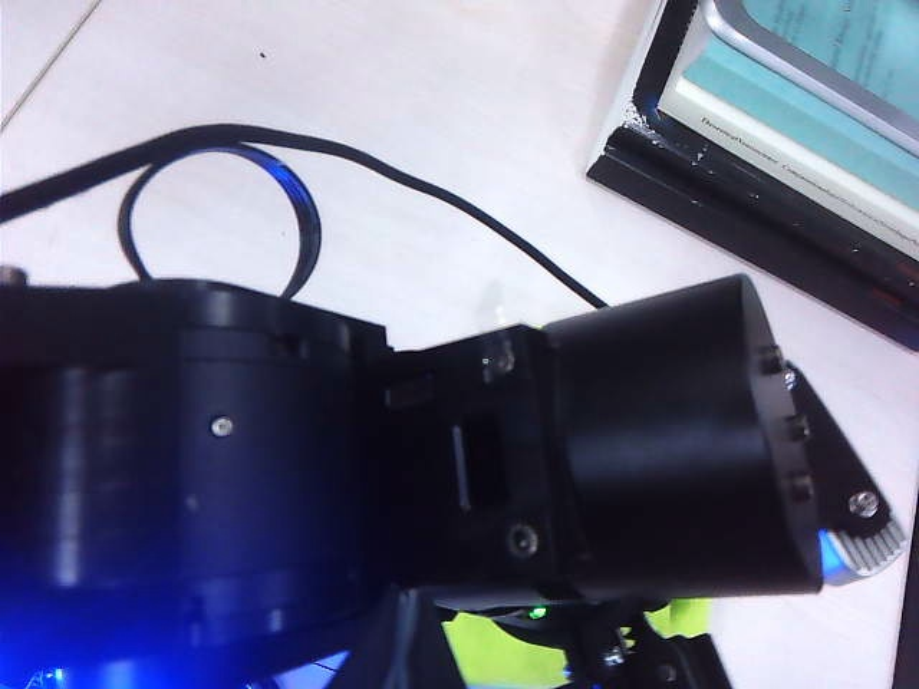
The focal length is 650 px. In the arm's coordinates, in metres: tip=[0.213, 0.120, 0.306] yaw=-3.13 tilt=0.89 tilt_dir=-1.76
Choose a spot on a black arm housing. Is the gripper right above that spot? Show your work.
Black arm housing: at (430, 458)
Where the gripper would land: (387, 587)
Offset right in the image ≈ 0.005 m
Offset up in the image ≈ 0.022 m
Image right, in the arm's axes = (cos(yaw), sin(yaw)) = (cos(-3.13), sin(-3.13)) = (-1.000, -0.012)
Image up, in the arm's axes = (-sin(yaw), cos(yaw)) = (0.012, -1.000)
Move = offset right × image right + offset up × image up = 0.005 × (-1.000, -0.012) + 0.022 × (0.012, -1.000) = (-0.005, -0.022) m
Target = tip + move = (0.213, 0.120) + (-0.005, -0.022) = (0.208, 0.098) m
Distance to move = √((-0.005)² + (-0.022)²) = 0.023 m
Lined up (within 0.02 m)? 0.023 ≥ 0.02, so no
